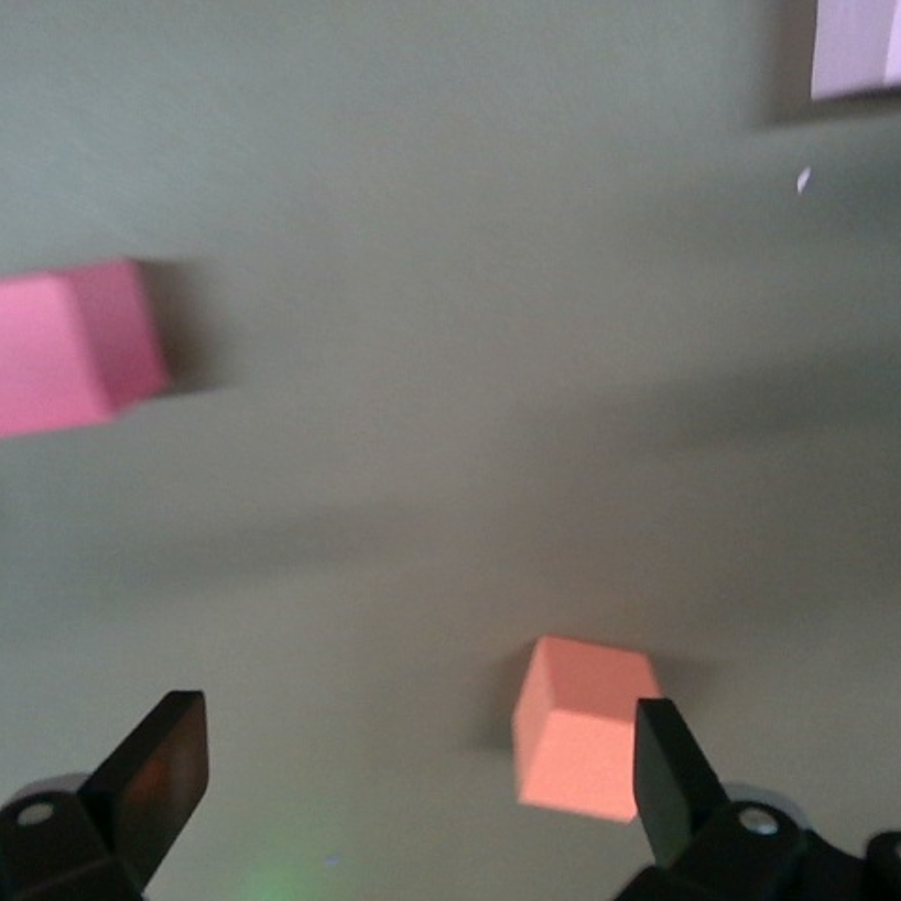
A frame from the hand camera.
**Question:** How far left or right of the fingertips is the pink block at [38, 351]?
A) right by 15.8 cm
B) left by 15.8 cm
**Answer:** B

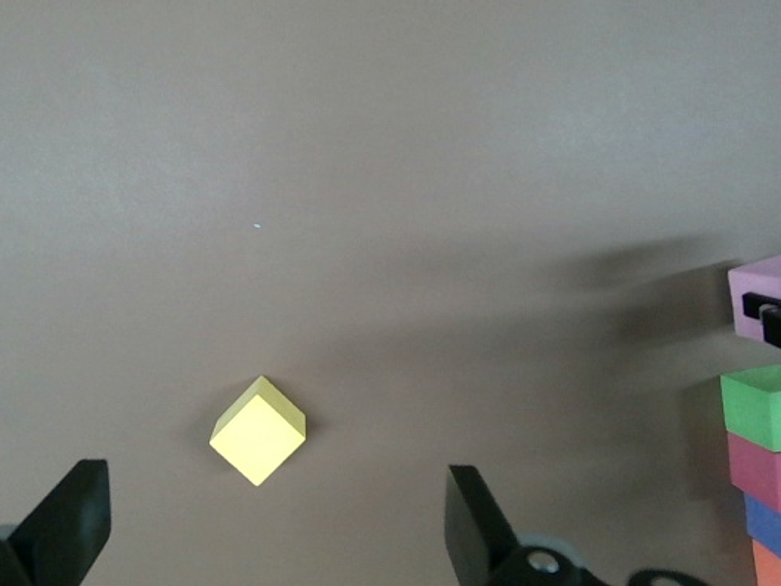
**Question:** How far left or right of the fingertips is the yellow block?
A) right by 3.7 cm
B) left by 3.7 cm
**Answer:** B

